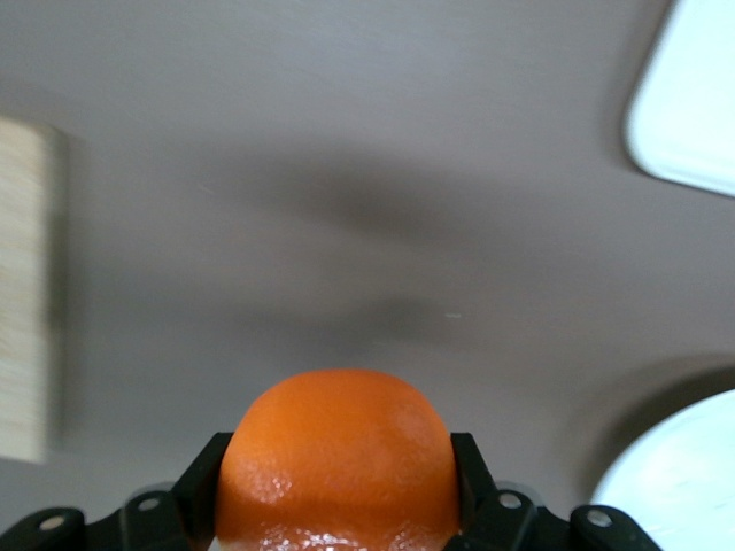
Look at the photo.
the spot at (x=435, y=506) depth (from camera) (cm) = 11.7
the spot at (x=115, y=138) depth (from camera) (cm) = 25.0
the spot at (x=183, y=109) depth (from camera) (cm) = 24.5
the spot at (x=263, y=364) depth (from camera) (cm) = 30.8
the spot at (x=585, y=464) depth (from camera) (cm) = 35.0
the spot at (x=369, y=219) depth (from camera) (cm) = 27.2
